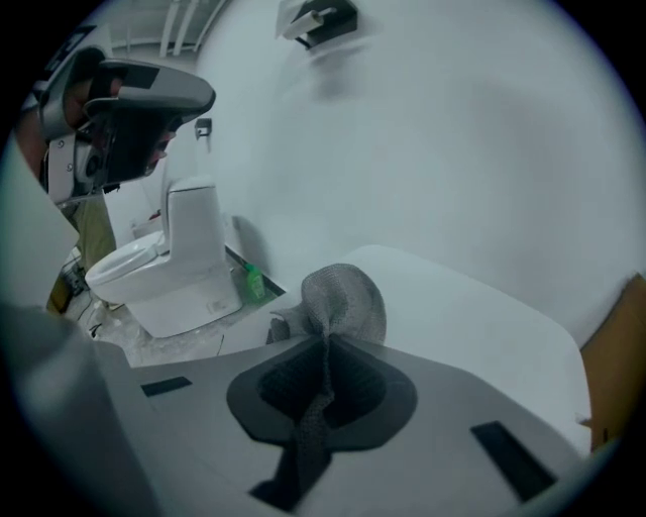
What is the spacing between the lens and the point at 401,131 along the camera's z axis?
9.07 inches

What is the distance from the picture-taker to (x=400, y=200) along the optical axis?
0.29 m

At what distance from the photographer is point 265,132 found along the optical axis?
46.2cm

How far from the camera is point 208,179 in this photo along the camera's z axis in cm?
47.9

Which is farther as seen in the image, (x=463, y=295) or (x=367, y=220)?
(x=367, y=220)

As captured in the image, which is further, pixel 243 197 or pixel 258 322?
pixel 243 197

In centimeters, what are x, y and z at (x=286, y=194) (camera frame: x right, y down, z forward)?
(-14.1, -23.0, 51.0)

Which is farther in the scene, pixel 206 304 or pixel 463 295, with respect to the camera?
pixel 206 304

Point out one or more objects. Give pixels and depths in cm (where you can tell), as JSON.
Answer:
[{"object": "grey cloth", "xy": [341, 299], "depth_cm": 11.9}, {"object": "toilet lid", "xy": [129, 256]}]

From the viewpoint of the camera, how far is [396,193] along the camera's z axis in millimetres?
290

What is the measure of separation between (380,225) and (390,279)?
188mm

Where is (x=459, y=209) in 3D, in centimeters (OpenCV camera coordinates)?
(24.6, -9.1, 22.1)

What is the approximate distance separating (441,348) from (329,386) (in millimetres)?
103

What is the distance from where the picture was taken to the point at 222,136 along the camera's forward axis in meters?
0.68

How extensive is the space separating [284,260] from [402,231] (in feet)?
1.65

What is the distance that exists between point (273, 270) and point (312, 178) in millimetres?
517

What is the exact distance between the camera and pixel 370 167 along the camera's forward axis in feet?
0.99

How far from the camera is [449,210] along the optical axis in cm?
23.4
